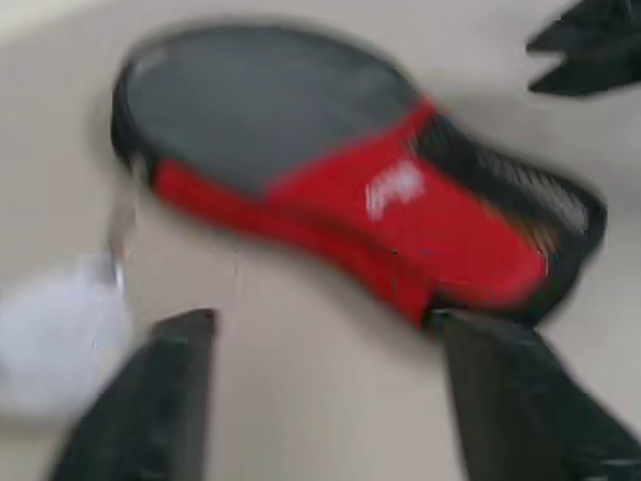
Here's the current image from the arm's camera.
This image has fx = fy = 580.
Looking at this photo, what's the depth of point [469, 263], in mm?
Answer: 233
How far is it from point [469, 263] over to point [443, 201], in mm?
Answer: 37
I want the one farther from the camera, point [401, 327] or point [468, 440].
Answer: point [401, 327]
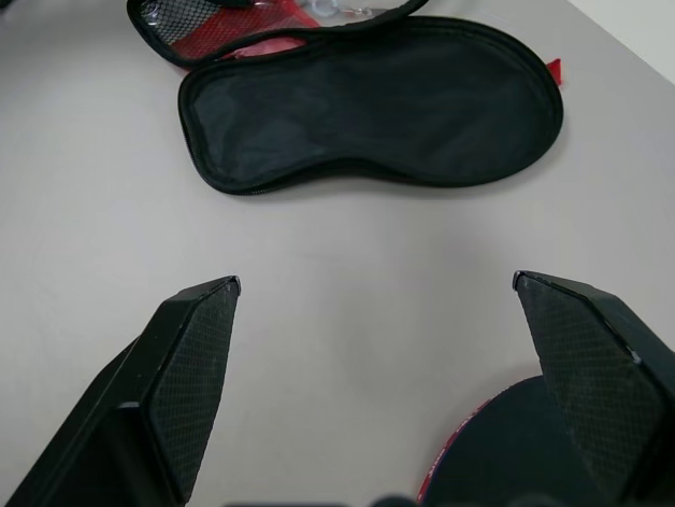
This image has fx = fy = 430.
Looking at this photo, what's the depth of point [51, 340], in mm?
Answer: 199
How far is it from point [51, 340] over to point [540, 357], in mm?
Answer: 210
I want the one farther from the camera, point [431, 427] or point [166, 155].
Answer: point [166, 155]
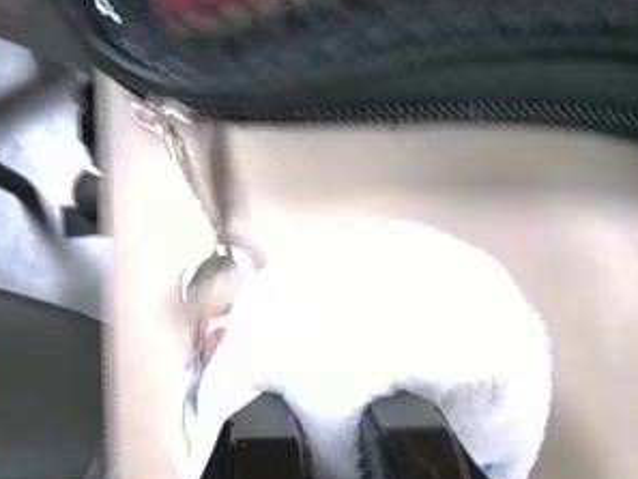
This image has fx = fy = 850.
Looking at this photo, what's the depth of point [267, 228], in mm?
Answer: 159
How far is it from point [404, 310] over to point [267, 228], in mm?
Answer: 66
I want the one farther from the camera, point [291, 263] or point [572, 243].
Answer: point [572, 243]
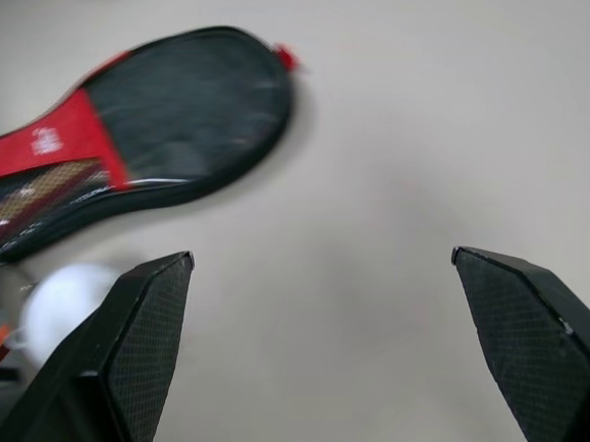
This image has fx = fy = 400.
Looking at this photo, what's the depth of point [169, 273], in mm?
Answer: 85
How far is it from point [119, 349] over to point [508, 305], in mm?
Answer: 72
I want the one farther from the camera, point [497, 308] or point [60, 152].
Answer: point [60, 152]
